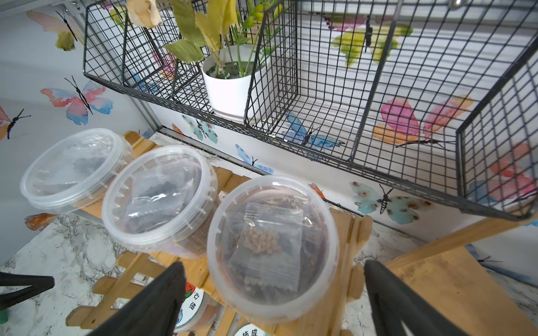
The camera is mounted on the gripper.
<question>how far is the white pot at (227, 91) away from the gripper tips
Tell me briefly.</question>
<answer>The white pot sits 18.9 cm from the gripper's fingertips.</answer>
